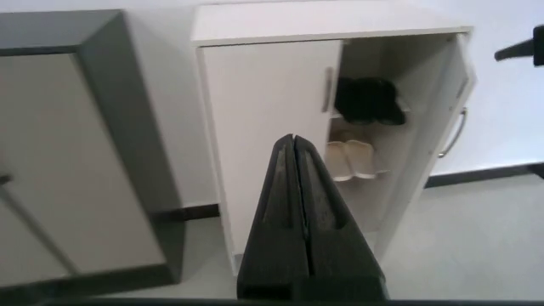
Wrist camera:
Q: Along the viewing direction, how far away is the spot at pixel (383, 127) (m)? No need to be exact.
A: 0.79m
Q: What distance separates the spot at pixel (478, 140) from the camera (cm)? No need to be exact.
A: 113cm
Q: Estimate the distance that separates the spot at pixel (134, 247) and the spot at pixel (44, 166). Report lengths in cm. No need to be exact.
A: 30cm
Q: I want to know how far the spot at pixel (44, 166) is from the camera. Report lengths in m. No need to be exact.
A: 0.53m
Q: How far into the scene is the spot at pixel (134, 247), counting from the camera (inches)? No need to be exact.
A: 29in
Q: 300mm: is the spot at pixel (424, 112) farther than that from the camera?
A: yes
